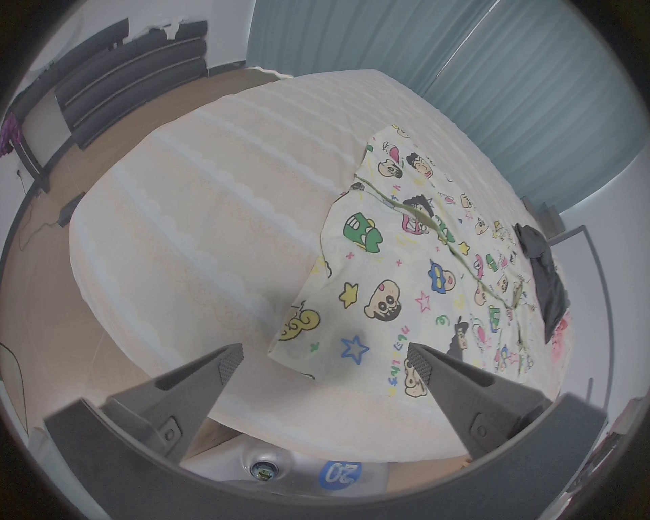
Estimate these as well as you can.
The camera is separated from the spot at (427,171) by 29.9 cm.
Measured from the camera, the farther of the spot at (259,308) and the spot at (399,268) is the spot at (399,268).
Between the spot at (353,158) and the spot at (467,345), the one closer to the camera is the spot at (467,345).
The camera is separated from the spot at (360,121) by 30.7 cm.
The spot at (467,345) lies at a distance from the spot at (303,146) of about 35.2 cm.
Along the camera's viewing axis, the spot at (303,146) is 22.2 cm out.
